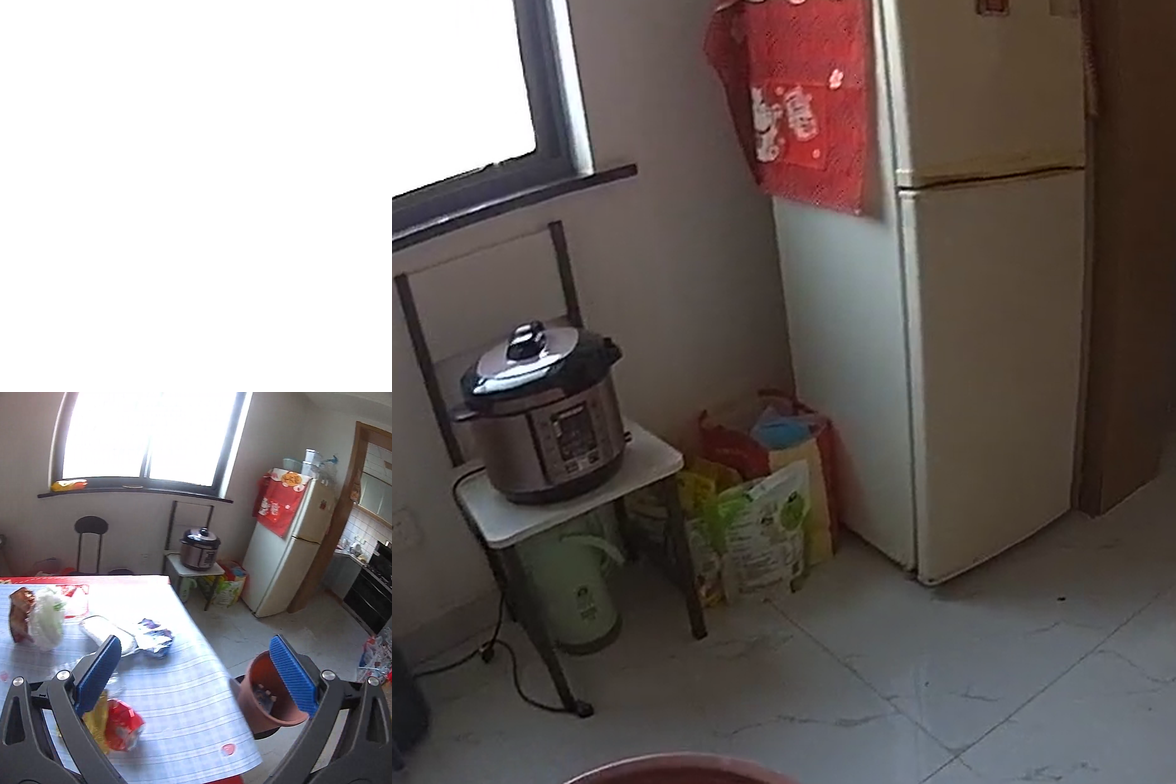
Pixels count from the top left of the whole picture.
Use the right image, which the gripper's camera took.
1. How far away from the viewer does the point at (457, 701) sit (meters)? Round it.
1.48m.
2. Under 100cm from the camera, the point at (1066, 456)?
No.
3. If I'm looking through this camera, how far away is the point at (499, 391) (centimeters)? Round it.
122cm.
